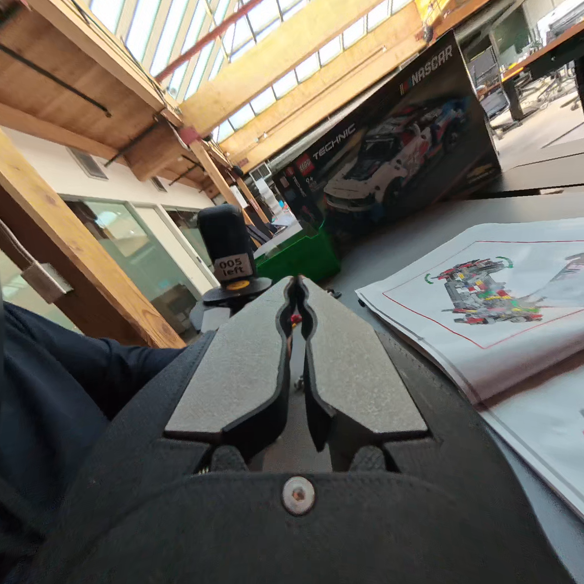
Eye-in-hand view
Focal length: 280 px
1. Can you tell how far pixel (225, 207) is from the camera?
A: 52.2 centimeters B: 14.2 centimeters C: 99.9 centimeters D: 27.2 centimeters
D: 27.2 centimeters
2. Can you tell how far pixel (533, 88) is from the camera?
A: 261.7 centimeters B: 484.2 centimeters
B: 484.2 centimeters
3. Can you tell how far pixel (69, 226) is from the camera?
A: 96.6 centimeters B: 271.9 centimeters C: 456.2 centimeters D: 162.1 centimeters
A: 96.6 centimeters
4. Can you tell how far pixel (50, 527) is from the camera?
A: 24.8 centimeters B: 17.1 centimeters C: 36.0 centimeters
A: 24.8 centimeters
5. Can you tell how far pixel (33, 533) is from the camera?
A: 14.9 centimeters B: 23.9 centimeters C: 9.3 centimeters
B: 23.9 centimeters
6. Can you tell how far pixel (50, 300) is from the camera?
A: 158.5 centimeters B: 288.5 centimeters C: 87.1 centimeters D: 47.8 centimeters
C: 87.1 centimeters
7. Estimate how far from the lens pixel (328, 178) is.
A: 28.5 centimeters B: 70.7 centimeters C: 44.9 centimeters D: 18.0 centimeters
B: 70.7 centimeters
